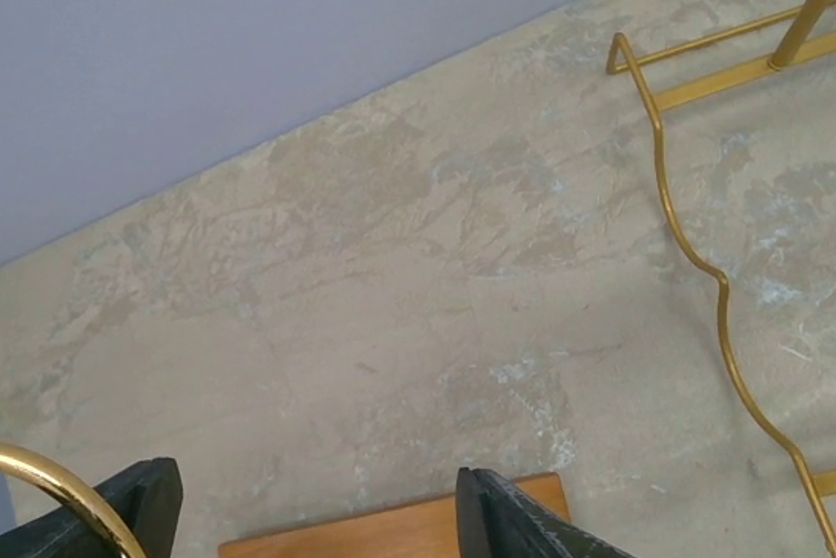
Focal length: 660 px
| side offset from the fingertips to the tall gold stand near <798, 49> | right 26.7 cm |
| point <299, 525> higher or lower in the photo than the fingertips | lower |
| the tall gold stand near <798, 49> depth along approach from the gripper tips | 29.2 cm |
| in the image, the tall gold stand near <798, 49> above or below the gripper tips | above |
